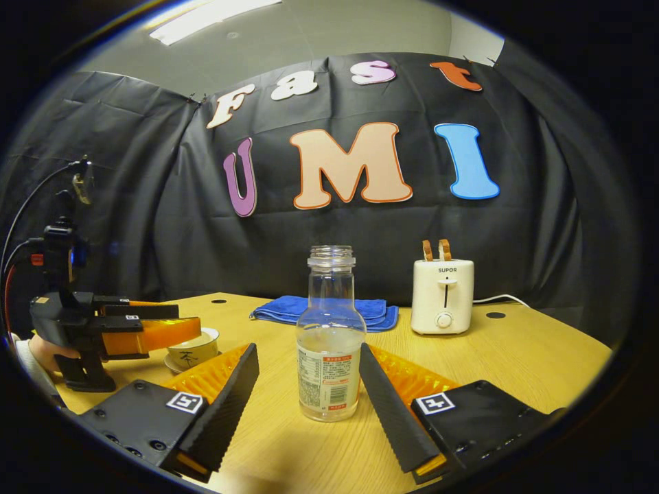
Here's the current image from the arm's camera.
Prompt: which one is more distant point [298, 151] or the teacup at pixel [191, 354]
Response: My answer is point [298, 151].

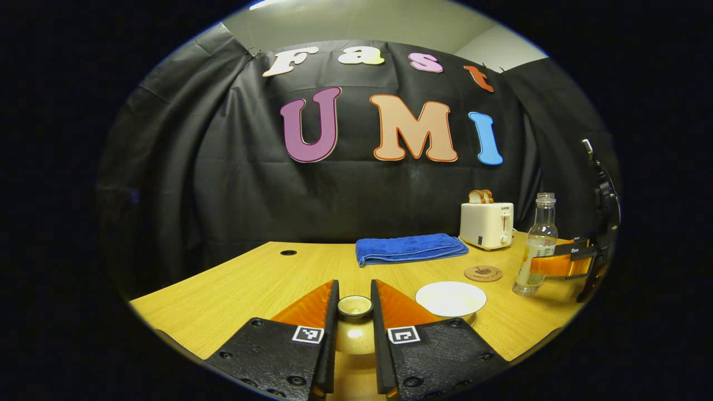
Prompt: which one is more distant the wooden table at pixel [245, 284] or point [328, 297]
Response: My answer is the wooden table at pixel [245, 284].

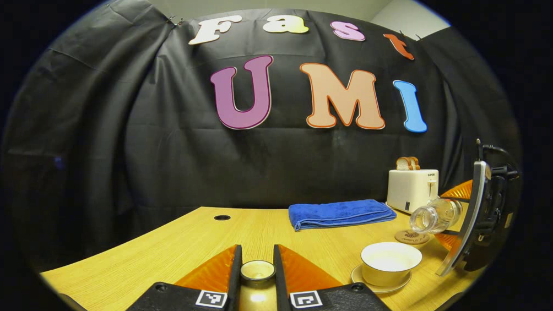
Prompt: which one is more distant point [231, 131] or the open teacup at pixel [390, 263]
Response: My answer is point [231, 131].

